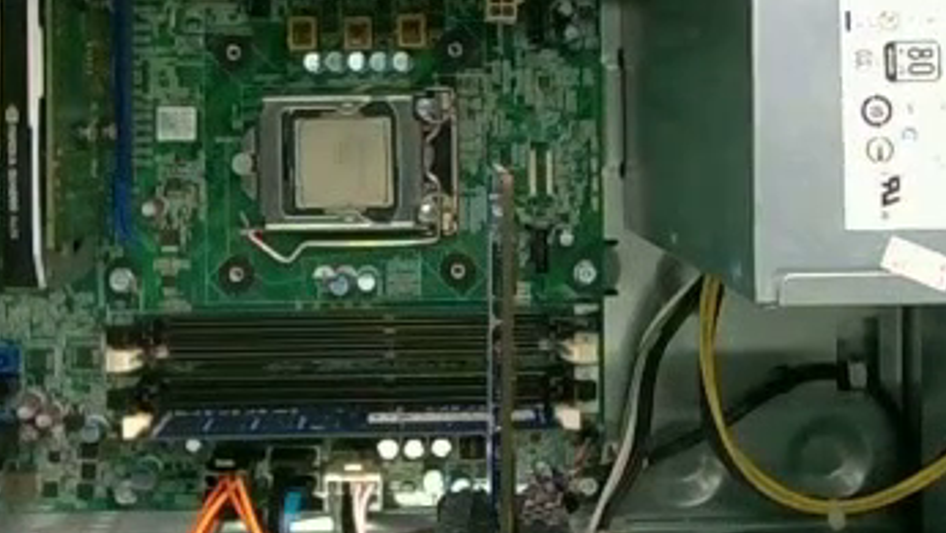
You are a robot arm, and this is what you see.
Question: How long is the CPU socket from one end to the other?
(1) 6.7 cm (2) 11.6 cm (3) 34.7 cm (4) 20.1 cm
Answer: (1) 6.7 cm

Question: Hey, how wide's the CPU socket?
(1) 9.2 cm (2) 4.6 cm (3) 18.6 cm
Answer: (2) 4.6 cm

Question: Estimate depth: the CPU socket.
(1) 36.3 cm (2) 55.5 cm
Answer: (1) 36.3 cm

